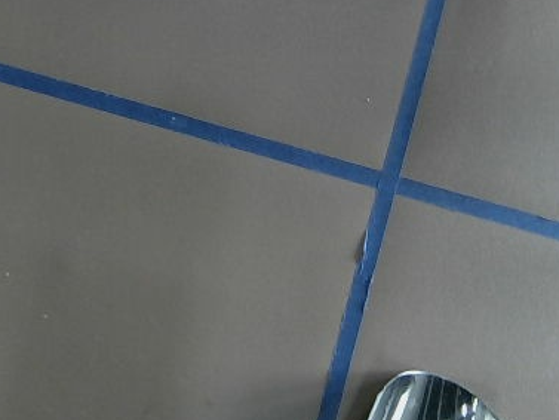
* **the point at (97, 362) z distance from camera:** 0.370 metres.
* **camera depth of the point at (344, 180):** 0.381 metres.
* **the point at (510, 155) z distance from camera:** 0.387 metres.
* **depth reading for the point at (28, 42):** 0.371 metres.
